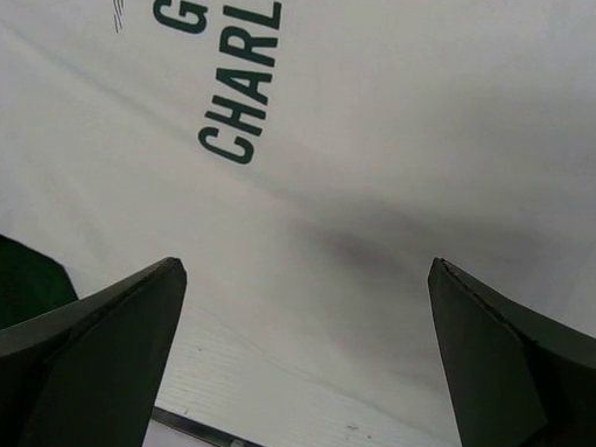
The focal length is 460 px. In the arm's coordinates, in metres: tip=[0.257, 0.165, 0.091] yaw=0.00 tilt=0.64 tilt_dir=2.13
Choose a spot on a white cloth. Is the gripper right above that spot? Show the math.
White cloth: pixel (482, 105)
Going straight down, the gripper lands at: (372, 199)
Error right in the picture ≈ 0.044 m
Error up in the picture ≈ 0.046 m
Picture right, in the arm's axes = (cos(yaw), sin(yaw)) = (cos(0.00), sin(0.00)) = (1.000, 0.000)
Picture up, in the arm's axes = (-sin(yaw), cos(yaw)) = (0.000, 1.000)
Move = error right × picture right + error up × picture up = 0.044 × (1.000, 0.000) + 0.046 × (0.000, 1.000) = (0.044, 0.046) m
Target = tip + move = (0.257, 0.165) + (0.044, 0.046) = (0.301, 0.211) m
Distance to move = √(0.044² + 0.046²) = 0.064 m
Lined up (within 0.02 m)? 0.064 ≥ 0.02, so no
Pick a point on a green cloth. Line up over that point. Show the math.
Green cloth: pixel (11, 284)
Going straight down, the gripper lands at: (372, 199)
Error right in the picture ≈ -0.264 m
Error up in the picture ≈ -0.094 m
Picture right, in the arm's axes = (cos(yaw), sin(yaw)) = (cos(0.00), sin(0.00)) = (1.000, 0.000)
Picture up, in the arm's axes = (-sin(yaw), cos(yaw)) = (0.000, 1.000)
Move = error right × picture right + error up × picture up = -0.264 × (1.000, 0.000) + (-0.094) × (0.000, 1.000) = (-0.264, -0.094) m
Target = tip + move = (0.257, 0.165) + (-0.264, -0.094) = (-0.007, 0.071) m
Distance to move = √((-0.264)² + (-0.094)²) = 0.280 m
Lined up before moving (within 0.02 m)? 0.280 ≥ 0.02, so no
